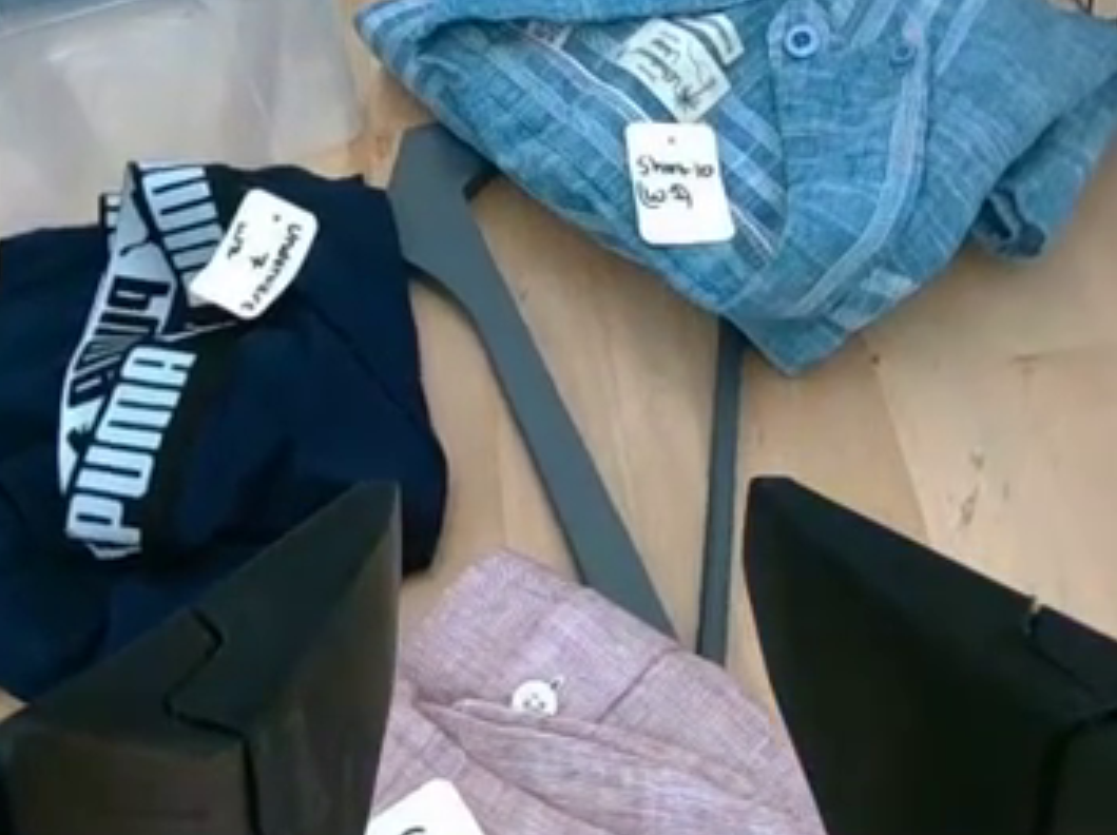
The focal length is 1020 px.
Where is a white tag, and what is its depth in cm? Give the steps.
Location: (672, 150)
Edges: (635, 190), (719, 175)
Size in pixels = √((719 − 635)² + (190 − 175)²) = 85 px
Actual size ≈ 3.2 cm
Depth = focal length × actual size / size in pixels = 1020 × 3.2 / 85 = 38.4 cm
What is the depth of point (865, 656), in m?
0.079
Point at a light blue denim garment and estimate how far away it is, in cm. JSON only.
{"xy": [912, 99], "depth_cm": 36.4}
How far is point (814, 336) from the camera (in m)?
0.361
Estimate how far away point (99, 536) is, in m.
0.346
